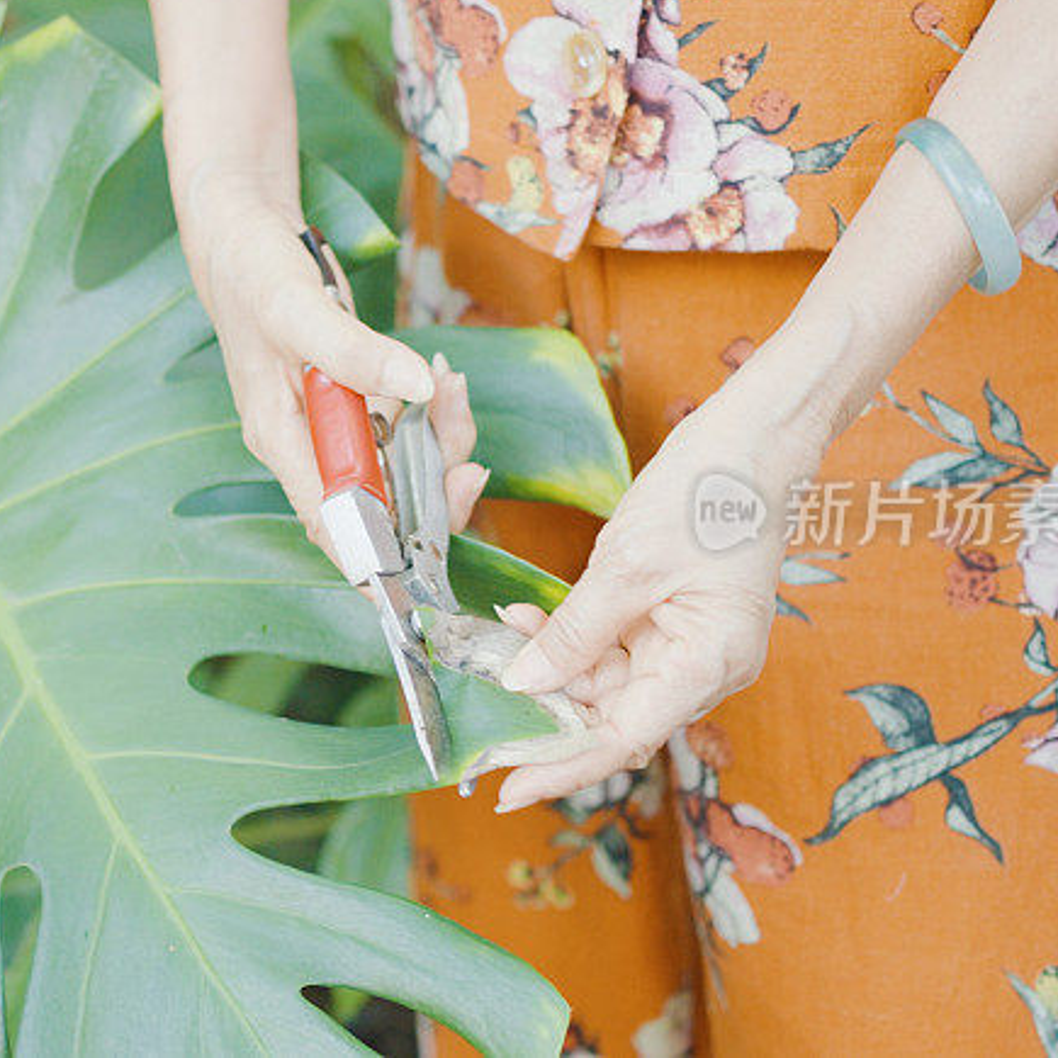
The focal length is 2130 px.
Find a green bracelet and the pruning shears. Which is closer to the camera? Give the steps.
Green bracelet: pixel (969, 203), depth ~ 66.7 cm
Pruning shears: pixel (385, 516), depth ~ 74.0 cm
Compare the depths: 66.7 < 74.0
Answer: green bracelet
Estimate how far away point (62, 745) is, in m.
0.809
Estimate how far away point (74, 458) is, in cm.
90.3
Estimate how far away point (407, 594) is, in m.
0.747
